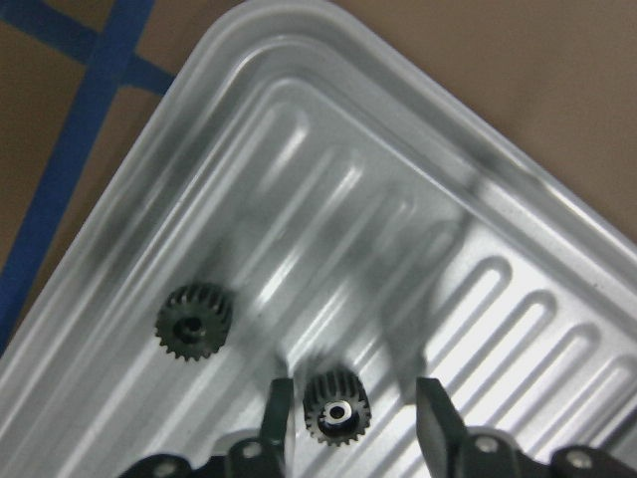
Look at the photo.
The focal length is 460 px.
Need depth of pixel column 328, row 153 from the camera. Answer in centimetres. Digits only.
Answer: 13.9
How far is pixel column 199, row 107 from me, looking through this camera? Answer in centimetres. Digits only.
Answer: 13.0
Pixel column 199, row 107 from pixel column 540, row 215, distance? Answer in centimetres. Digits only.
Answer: 10.8
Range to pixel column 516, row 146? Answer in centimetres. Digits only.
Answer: 14.2
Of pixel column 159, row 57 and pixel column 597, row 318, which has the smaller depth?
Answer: pixel column 159, row 57
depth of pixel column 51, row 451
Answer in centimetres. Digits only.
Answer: 15.8
